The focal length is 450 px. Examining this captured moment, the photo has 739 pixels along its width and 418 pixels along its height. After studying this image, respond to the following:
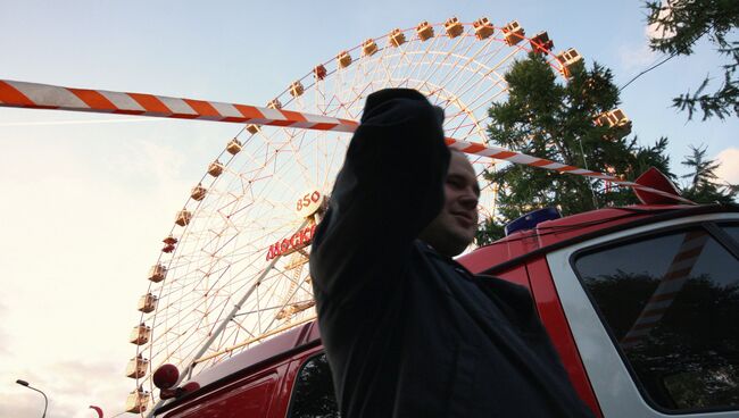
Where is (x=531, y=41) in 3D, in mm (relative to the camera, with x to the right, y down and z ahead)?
(4385, -4539, 12156)

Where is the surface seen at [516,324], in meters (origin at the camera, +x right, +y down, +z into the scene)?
(0.31, 0.25, 0.96)

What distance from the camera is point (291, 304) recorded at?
11648mm

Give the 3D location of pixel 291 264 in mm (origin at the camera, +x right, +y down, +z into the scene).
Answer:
(-2249, 1592, 12969)

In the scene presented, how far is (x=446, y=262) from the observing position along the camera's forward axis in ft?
3.19

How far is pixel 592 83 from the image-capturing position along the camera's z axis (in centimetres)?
1084

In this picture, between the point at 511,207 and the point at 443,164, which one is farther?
the point at 511,207

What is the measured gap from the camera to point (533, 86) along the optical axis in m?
10.9

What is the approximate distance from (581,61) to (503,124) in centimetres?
253

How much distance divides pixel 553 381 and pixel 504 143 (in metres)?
10.7

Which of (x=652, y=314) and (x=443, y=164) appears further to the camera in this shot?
(x=652, y=314)

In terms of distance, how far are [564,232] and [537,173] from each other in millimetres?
9114

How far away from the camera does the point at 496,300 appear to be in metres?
0.98

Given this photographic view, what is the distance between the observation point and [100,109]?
54.7 inches

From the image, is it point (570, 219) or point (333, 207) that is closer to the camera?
point (333, 207)

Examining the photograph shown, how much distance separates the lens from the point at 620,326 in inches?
59.4

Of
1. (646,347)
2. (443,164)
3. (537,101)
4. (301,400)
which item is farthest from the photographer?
(537,101)

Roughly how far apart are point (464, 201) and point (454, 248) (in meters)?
0.12

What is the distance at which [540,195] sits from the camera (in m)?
10.5

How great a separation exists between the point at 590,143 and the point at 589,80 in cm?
190

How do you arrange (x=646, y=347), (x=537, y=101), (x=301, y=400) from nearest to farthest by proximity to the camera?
(x=646, y=347), (x=301, y=400), (x=537, y=101)

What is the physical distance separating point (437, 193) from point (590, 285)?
118 cm

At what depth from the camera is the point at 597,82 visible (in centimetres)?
1082
